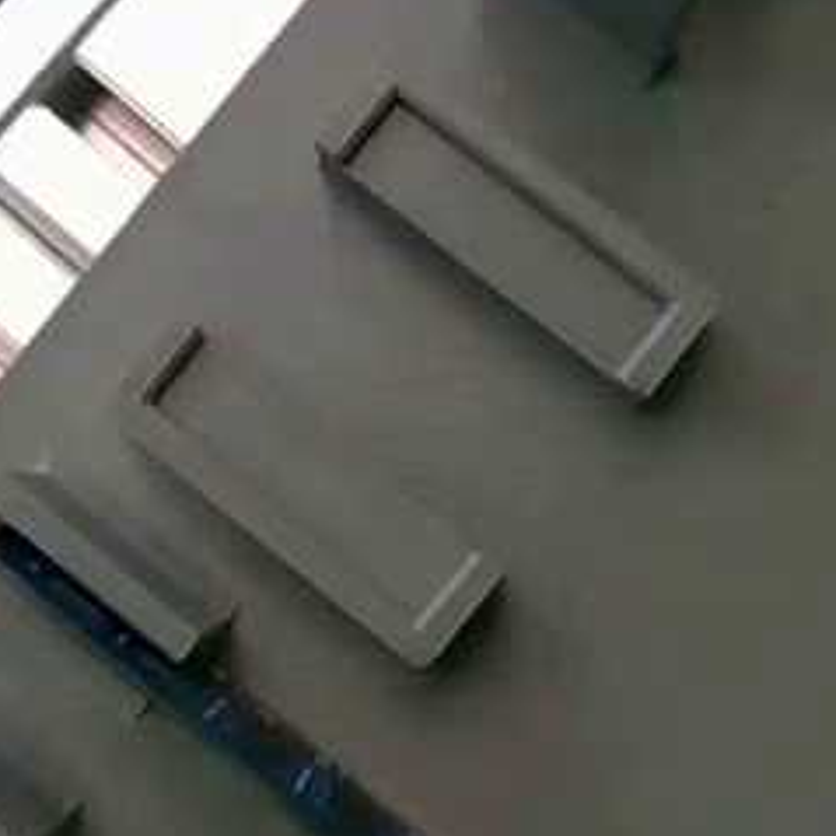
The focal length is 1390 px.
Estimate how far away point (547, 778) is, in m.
0.197
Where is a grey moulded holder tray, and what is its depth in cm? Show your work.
Position in the image: (498, 208)
Endpoints: (347, 102), (688, 352)
Apparent size = sqrt((688 - 347)^2 + (352 - 102)^2) = 423 px
True size ≈ 5.8 cm
Depth = focal length * true size / apparent size = 1390 * 5.8 / 423 = 19.1 cm
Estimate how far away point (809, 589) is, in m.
0.195
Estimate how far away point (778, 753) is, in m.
0.195
